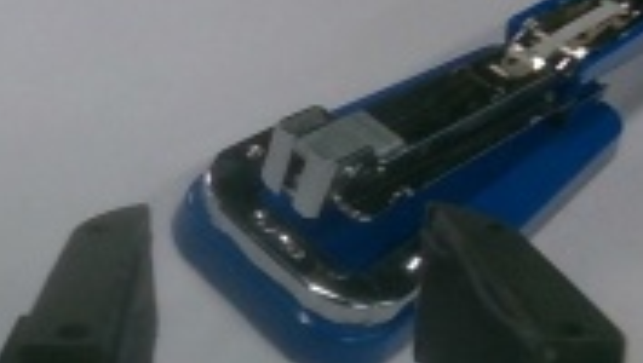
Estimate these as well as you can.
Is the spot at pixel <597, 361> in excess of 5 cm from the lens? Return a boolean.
true

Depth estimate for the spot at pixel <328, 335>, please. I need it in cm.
15.7 cm, roughly.

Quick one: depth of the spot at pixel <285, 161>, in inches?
The spot at pixel <285, 161> sits about 6.0 in away.

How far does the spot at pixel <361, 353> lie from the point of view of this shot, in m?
0.159 m or so.

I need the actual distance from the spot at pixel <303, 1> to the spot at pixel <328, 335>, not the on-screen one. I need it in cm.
Close to 14.0 cm.

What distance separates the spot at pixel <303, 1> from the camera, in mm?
The camera is 264 mm from the spot at pixel <303, 1>.

